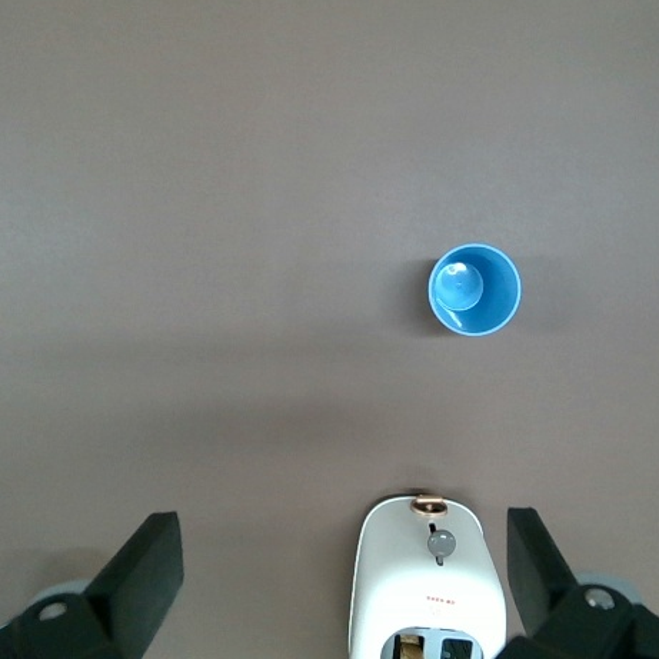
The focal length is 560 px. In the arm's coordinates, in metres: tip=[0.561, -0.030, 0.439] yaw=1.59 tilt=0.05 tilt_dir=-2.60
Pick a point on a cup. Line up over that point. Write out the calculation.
Cup: at (473, 283)
Spot straight below the gripper: (377, 343)
Error right in the picture ≈ 0.102 m
Error up in the picture ≈ 0.064 m
Picture right, in the arm's axes = (cos(yaw), sin(yaw)) = (cos(1.59), sin(1.59)) = (-0.019, 1.000)
Picture up, in the arm's axes = (-sin(yaw), cos(yaw)) = (-1.000, -0.019)
Move = error right × picture right + error up × picture up = 0.102 × (-0.019, 1.000) + 0.064 × (-1.000, -0.019) = (-0.066, 0.101) m
Target = tip + move = (0.561, -0.030) + (-0.066, 0.101) = (0.495, 0.071) m
Distance to move = √((-0.066)² + 0.101²) = 0.121 m
Lined up before moving (within 0.02 m)? 0.121 ≥ 0.02, so no
